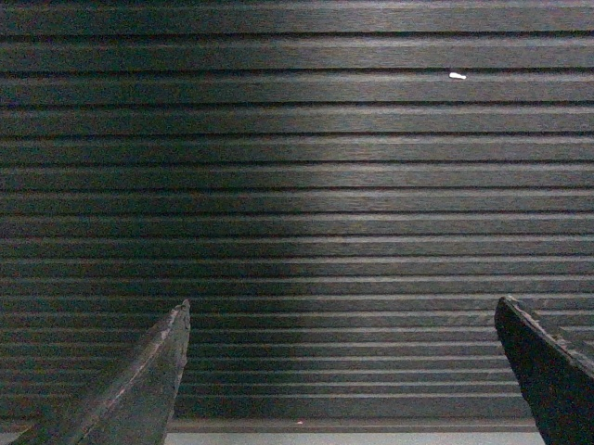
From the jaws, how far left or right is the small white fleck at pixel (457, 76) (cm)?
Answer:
right 9.7 centimetres
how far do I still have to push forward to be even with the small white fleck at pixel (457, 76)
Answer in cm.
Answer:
21.2 centimetres
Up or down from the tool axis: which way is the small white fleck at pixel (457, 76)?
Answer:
up
